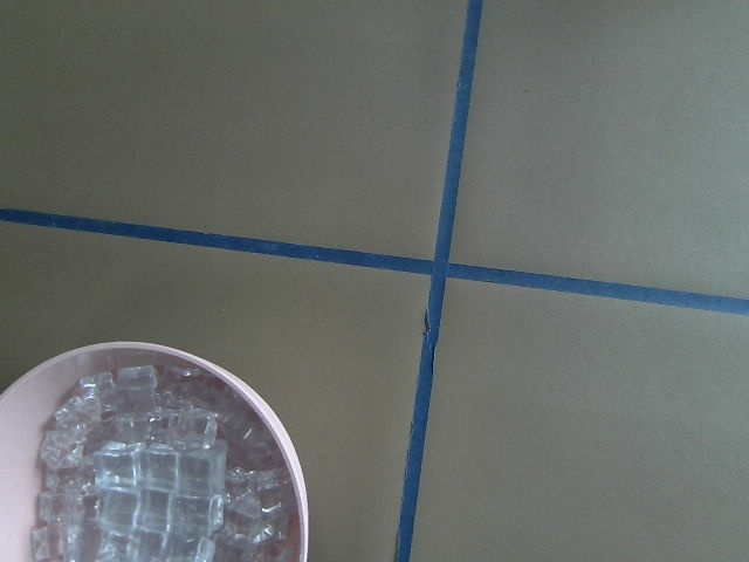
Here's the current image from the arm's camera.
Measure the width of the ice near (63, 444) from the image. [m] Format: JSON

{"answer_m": 0.026}

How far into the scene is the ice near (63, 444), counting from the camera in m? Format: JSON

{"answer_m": 0.340}

